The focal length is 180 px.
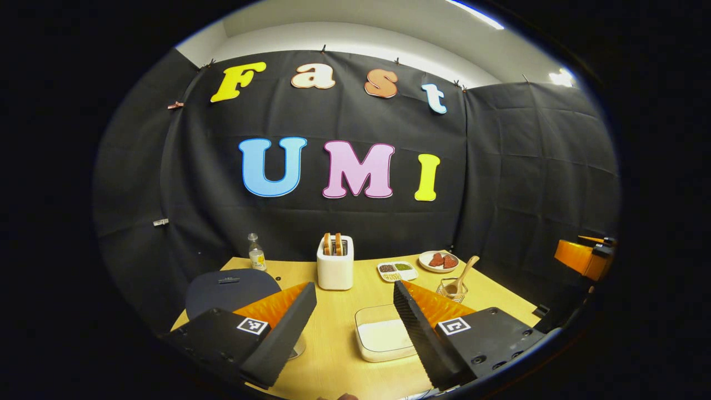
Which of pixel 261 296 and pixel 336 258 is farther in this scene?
pixel 336 258

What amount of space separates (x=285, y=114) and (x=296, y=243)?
0.726 metres

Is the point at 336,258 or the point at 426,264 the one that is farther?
the point at 426,264

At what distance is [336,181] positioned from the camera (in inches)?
32.79

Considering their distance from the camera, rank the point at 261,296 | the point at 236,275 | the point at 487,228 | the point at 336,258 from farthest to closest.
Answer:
the point at 487,228, the point at 336,258, the point at 236,275, the point at 261,296

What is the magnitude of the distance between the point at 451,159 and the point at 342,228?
816 mm

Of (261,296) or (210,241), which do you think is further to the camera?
(210,241)

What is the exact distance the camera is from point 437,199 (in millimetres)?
977

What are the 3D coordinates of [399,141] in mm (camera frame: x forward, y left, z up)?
(882, -225, 380)

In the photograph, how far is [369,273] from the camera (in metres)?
0.700

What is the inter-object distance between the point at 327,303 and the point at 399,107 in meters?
1.111

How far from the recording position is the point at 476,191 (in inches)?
36.95

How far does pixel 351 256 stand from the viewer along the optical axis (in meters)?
0.567

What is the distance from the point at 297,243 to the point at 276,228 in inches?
5.00

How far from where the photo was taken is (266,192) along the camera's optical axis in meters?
0.754

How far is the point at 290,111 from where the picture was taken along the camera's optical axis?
2.411ft

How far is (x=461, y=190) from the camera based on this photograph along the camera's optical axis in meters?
1.023

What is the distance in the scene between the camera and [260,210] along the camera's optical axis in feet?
2.464

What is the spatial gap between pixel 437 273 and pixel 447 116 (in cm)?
106.2

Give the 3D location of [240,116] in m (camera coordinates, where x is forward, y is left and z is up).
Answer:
(0.665, 0.600, 0.511)

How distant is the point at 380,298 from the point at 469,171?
3.275 feet

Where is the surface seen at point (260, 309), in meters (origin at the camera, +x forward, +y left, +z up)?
(0.084, 0.063, -0.078)

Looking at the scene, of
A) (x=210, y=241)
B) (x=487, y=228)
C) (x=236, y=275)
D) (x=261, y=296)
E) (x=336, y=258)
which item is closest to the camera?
(x=261, y=296)
